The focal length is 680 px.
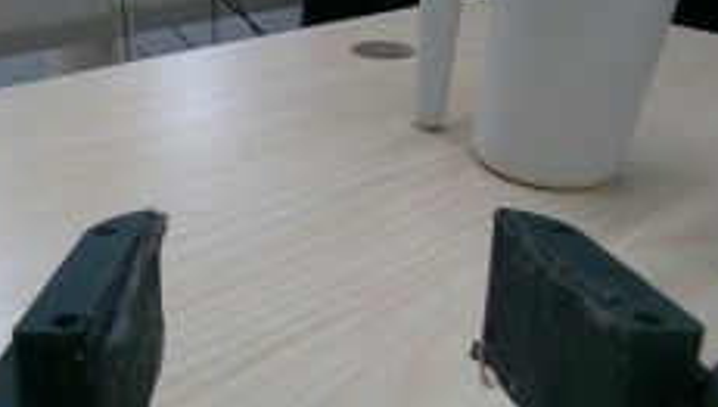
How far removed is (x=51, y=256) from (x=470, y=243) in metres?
0.17

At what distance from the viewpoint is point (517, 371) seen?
3.93 inches

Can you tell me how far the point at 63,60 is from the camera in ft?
5.92

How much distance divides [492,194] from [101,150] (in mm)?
194

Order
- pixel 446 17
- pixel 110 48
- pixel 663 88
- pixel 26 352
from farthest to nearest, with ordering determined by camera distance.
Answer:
pixel 110 48 → pixel 663 88 → pixel 446 17 → pixel 26 352

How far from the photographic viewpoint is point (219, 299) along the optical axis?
0.23 m

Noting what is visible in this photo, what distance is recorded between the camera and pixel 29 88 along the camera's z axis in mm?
403

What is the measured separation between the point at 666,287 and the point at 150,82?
314 mm

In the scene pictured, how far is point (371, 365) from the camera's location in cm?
21.4

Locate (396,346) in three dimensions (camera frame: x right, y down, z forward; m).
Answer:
(0.011, 0.047, 0.223)

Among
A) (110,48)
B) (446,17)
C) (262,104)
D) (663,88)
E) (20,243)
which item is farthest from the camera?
(110,48)

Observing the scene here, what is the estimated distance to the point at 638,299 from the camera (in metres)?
0.08

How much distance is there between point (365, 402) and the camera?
0.20 meters

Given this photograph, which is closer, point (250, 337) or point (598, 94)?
point (250, 337)

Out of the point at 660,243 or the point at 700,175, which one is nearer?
the point at 660,243

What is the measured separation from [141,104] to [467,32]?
11.29 inches

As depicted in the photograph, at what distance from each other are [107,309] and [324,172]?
0.837 ft

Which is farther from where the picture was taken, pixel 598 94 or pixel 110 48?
pixel 110 48

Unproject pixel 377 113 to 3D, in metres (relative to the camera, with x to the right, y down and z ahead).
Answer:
(0.009, -0.052, 0.397)

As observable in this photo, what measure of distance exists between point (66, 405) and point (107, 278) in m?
0.02

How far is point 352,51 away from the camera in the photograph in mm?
500

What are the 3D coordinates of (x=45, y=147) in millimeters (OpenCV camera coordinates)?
(-163, -29, 333)

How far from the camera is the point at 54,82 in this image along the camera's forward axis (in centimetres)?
41.3
